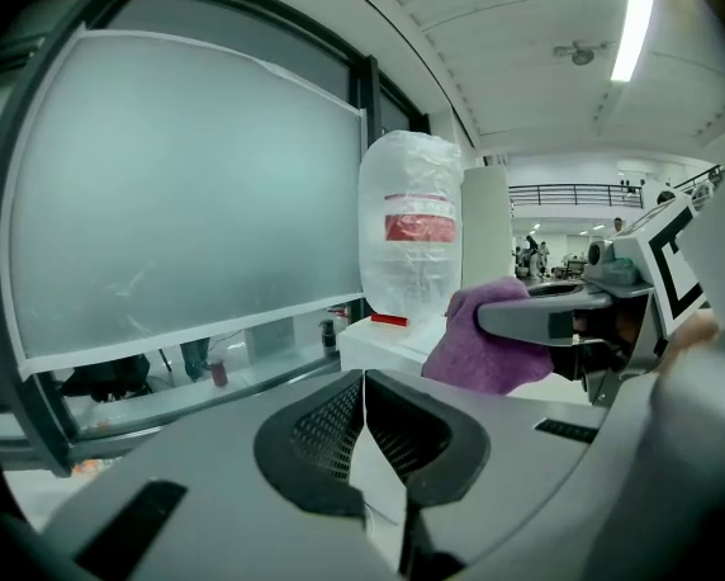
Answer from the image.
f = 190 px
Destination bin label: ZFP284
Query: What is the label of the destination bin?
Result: ZFP284
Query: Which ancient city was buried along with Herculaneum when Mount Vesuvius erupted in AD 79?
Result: Pompeii was buried by the eruption.
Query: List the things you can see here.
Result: There are two grippers, a purple cloth, a large clear-wrapped container with a red label, a frosted window panel, a ceiling light, a railing and some people in the background.
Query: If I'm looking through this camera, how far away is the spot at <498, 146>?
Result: That's 2.051 metres.
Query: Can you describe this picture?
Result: A wrist-style camera looks over a grey and black gripper towards a frosted window panel, a large plastic-wrapped container and a second gripper with a purple cloth, inside a bright building.
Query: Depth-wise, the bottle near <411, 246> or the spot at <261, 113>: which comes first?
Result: The bottle near <411, 246>, by the look of it.
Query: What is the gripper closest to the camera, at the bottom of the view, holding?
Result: Nothing
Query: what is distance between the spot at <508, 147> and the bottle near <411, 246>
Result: My estimate is 3.262 metres.
